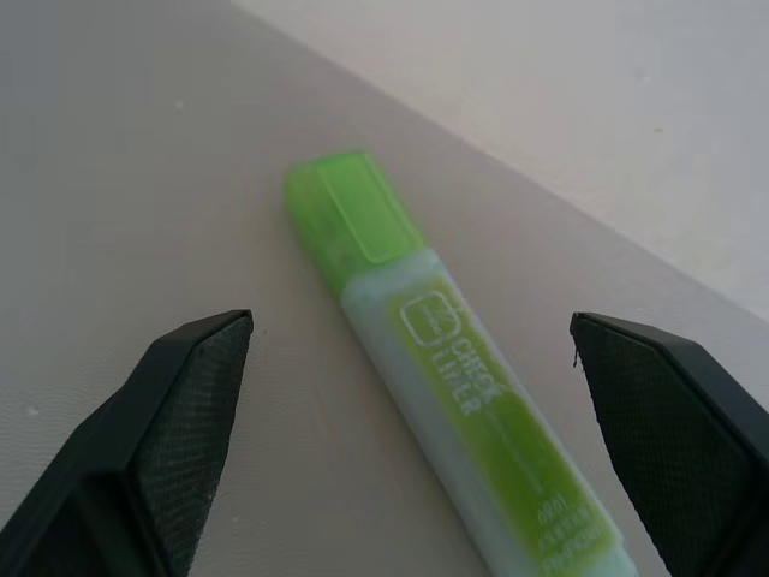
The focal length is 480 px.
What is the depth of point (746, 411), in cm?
6.1
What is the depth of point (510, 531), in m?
0.087
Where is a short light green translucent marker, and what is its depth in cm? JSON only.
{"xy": [451, 367], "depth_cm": 9.9}
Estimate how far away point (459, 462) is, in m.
0.093
